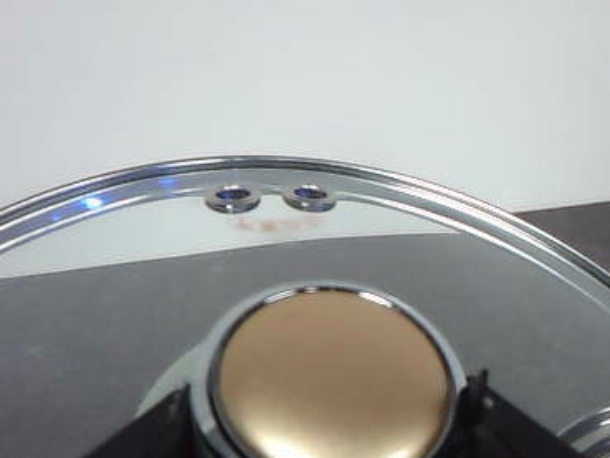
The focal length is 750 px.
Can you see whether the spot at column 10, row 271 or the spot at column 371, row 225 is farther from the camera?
The spot at column 10, row 271.

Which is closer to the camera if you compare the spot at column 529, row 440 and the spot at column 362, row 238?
The spot at column 529, row 440.

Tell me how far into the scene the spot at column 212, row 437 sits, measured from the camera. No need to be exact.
About 4 inches.

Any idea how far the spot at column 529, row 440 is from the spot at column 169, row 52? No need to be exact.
About 29 inches.

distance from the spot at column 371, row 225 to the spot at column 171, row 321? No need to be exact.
About 9 inches.

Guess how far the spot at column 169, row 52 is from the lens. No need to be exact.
About 31 inches.

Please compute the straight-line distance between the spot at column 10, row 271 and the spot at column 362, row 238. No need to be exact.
About 17 inches.

